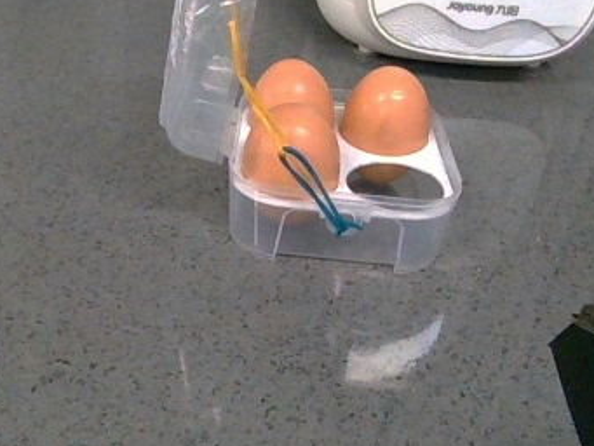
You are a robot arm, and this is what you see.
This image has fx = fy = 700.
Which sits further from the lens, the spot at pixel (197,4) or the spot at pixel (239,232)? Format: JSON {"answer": "spot at pixel (239,232)"}
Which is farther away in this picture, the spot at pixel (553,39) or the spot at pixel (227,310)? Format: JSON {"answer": "spot at pixel (553,39)"}
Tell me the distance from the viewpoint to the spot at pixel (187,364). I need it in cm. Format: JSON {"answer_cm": 25.6}
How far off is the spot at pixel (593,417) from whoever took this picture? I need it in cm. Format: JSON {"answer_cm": 9.9}
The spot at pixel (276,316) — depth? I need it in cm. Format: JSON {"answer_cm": 28.3}
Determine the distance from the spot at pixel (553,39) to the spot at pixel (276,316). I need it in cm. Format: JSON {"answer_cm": 30.6}
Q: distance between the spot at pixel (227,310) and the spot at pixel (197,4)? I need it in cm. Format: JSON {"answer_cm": 12.0}
